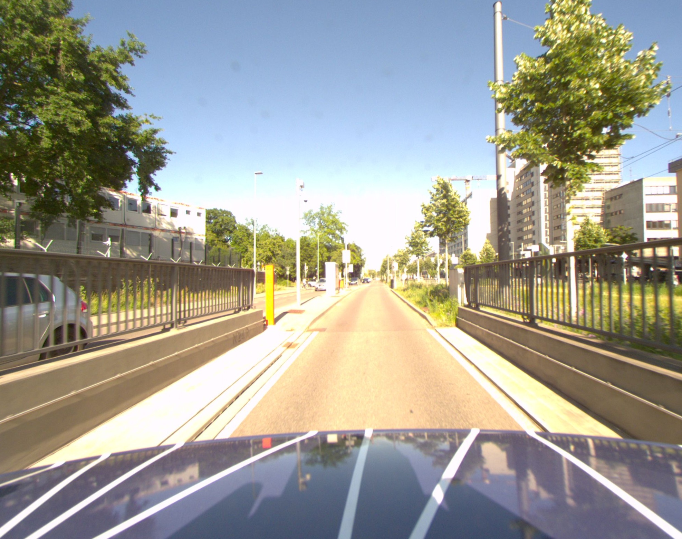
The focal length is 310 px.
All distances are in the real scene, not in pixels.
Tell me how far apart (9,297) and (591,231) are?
31.5 m

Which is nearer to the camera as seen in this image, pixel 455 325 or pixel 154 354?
pixel 154 354

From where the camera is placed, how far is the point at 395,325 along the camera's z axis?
29.9ft

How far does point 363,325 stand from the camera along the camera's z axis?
940 cm

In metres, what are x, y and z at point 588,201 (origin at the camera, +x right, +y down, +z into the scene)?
(59.16, -16.17, 69.41)

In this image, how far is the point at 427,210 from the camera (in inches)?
602

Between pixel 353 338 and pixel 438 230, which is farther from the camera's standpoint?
pixel 438 230

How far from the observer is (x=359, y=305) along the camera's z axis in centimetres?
1515

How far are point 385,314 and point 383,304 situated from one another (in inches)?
155

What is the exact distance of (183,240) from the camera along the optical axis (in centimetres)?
3211

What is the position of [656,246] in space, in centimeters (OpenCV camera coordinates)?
(6159, -442, 5552)

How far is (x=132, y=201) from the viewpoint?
103 feet

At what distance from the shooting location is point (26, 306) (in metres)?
3.00

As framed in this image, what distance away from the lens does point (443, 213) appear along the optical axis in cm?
1527

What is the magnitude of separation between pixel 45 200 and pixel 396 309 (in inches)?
913

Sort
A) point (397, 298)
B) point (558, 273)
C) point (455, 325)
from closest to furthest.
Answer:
point (558, 273) < point (455, 325) < point (397, 298)

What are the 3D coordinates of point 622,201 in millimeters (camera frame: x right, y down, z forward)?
(62725, -15159, 64249)

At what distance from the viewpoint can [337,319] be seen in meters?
11.0

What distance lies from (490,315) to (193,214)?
1275 inches

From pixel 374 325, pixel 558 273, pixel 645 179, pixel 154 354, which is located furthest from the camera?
pixel 645 179

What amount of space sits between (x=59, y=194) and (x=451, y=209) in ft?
76.2

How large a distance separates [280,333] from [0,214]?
24857 millimetres

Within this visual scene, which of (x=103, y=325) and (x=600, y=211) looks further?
(x=600, y=211)
